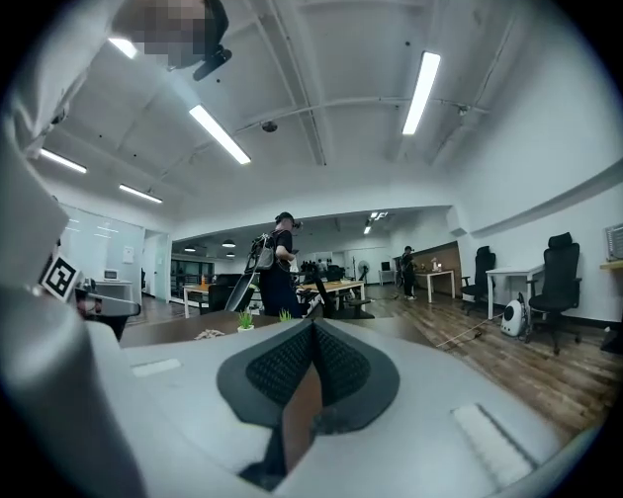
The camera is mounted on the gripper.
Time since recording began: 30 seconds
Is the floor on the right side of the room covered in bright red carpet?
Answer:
No, it looks like brown wood planks.
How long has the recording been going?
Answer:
30 seconds
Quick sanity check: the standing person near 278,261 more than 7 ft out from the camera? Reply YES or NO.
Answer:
NO
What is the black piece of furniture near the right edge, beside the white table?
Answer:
An office chair
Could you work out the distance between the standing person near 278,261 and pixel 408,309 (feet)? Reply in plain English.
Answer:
9.9 ft
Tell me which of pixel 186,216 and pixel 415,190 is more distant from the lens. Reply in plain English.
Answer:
Pixel 186,216 lies farther out.
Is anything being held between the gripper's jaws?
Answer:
Nothing that can be seen
